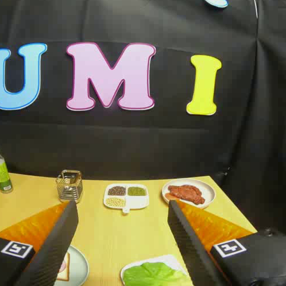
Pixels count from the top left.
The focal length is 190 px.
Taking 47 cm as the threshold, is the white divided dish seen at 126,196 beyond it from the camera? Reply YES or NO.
YES
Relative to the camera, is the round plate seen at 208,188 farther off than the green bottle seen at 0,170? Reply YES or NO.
YES
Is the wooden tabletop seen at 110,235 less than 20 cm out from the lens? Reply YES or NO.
NO
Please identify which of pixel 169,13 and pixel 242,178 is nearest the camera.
pixel 169,13
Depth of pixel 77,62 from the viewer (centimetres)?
67.0
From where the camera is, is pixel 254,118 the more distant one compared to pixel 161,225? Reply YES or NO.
YES
